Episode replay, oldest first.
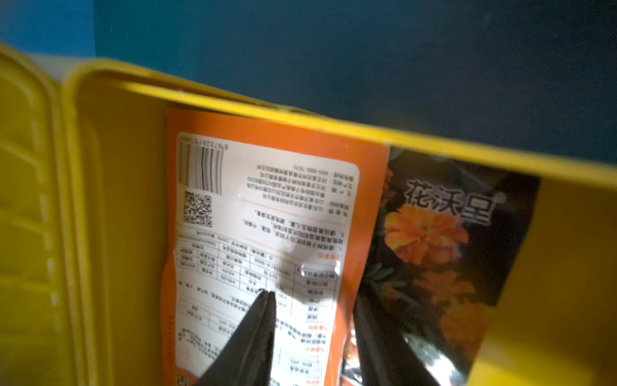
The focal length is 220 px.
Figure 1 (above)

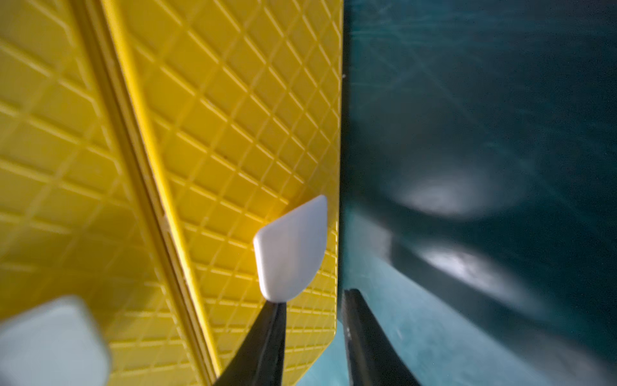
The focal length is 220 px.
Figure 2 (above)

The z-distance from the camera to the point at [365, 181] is 0.10 metres.
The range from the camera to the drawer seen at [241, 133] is 0.07 metres.
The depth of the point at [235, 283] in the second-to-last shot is 0.10 metres.
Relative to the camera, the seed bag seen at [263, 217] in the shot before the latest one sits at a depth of 0.09 metres.
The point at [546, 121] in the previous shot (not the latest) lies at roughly 0.12 metres from the camera.
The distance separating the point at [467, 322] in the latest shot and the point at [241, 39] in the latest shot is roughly 0.12 metres.
